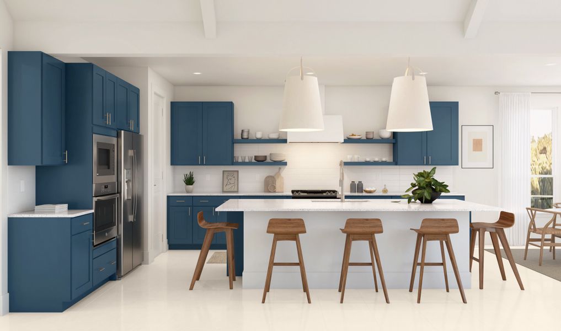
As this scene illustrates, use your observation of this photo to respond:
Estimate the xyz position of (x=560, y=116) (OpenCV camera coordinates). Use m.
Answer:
(5.05, -0.88, 8.20)

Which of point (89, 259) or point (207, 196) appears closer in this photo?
point (89, 259)

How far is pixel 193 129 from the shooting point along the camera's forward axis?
26.0 feet

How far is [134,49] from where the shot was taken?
486 cm

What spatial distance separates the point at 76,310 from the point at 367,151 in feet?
18.1

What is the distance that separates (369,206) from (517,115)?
472 centimetres

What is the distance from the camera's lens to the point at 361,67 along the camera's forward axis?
666 cm

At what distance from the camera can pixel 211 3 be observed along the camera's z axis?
4.55 metres

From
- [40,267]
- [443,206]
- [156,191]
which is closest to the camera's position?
[40,267]

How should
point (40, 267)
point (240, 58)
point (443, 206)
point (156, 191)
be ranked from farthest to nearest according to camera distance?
1. point (156, 191)
2. point (240, 58)
3. point (443, 206)
4. point (40, 267)

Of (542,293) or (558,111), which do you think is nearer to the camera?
(542,293)

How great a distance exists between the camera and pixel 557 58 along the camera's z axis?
6207 millimetres

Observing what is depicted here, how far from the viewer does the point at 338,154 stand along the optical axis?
8242 mm

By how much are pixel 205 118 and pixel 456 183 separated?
4.65 m

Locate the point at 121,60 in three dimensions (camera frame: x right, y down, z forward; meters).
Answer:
(-2.14, -1.40, 6.11)

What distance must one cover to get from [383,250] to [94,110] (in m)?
3.55

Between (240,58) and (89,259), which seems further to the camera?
(240,58)

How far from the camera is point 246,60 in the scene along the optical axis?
6.20 m

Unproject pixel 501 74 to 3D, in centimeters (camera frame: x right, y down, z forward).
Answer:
(352, -144, 723)

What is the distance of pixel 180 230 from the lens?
7641mm

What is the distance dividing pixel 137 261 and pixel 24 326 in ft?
7.21

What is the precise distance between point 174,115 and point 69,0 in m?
3.34

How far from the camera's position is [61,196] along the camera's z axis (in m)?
4.85
